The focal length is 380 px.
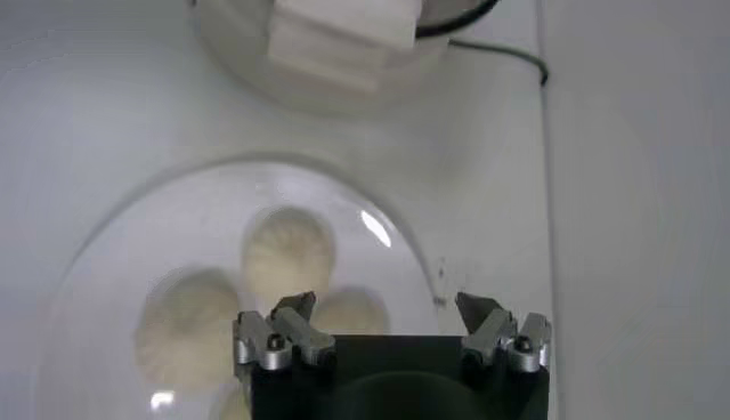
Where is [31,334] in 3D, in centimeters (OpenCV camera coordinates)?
(-26.1, 9.3, 29.1)

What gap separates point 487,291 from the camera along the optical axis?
41.0cm

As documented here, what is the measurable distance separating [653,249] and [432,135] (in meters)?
0.243

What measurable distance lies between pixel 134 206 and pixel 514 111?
422mm

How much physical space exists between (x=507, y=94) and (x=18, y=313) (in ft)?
1.723

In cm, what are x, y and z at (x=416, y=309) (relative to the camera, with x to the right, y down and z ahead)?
(4.7, 9.5, 37.6)

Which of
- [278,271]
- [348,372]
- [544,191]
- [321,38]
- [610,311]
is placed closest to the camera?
[348,372]

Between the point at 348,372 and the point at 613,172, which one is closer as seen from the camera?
the point at 348,372

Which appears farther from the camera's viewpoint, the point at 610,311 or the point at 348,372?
the point at 610,311

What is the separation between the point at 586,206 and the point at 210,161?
411mm

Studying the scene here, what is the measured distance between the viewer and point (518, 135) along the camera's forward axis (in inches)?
18.07

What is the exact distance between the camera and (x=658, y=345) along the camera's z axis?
13.52 inches

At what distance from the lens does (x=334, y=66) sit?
1.111ft

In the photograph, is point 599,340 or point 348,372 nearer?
point 348,372

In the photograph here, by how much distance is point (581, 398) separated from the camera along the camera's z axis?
0.416 meters

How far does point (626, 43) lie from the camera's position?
403mm

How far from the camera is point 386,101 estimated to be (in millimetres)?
415

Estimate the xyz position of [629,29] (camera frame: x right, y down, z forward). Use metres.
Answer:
(0.278, -0.198, 0.401)

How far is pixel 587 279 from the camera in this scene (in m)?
0.425

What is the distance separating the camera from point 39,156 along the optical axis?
1.029 ft

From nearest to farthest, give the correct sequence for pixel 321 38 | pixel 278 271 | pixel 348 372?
pixel 348 372, pixel 321 38, pixel 278 271

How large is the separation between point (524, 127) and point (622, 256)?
0.599ft

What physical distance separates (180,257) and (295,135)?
0.156 m
